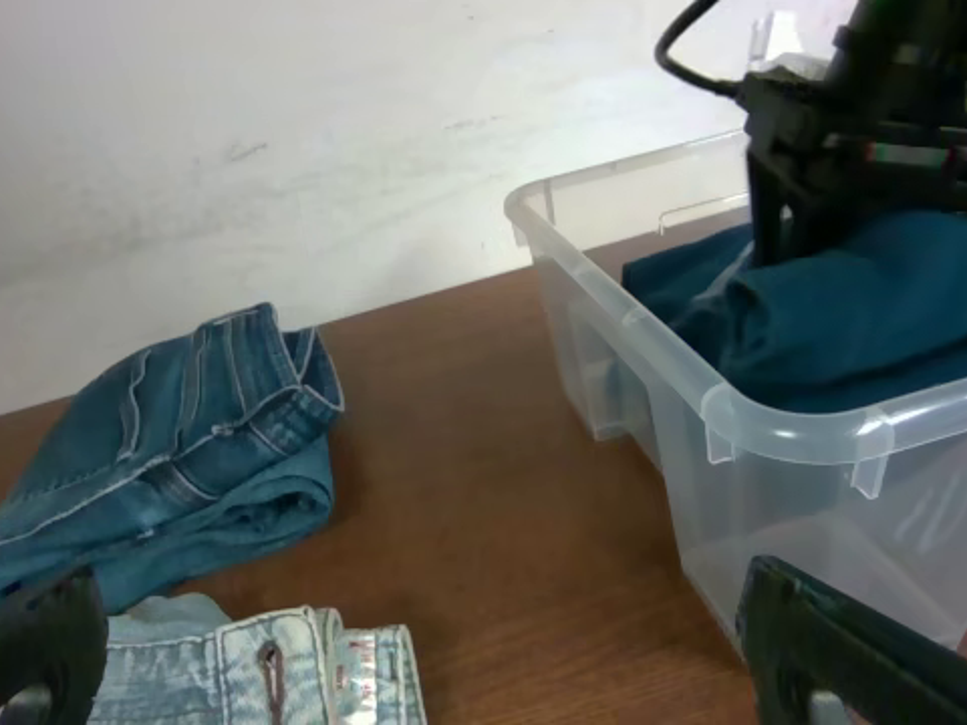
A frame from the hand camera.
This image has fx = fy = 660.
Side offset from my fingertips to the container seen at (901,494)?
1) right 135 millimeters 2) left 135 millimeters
1

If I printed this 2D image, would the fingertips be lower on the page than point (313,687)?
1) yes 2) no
2

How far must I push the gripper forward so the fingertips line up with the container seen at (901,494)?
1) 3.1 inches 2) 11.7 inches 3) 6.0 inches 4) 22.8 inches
1

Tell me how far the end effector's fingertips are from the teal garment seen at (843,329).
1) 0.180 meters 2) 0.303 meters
1

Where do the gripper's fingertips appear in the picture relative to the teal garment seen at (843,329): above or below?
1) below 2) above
1

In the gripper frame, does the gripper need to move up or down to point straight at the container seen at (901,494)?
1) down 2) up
1

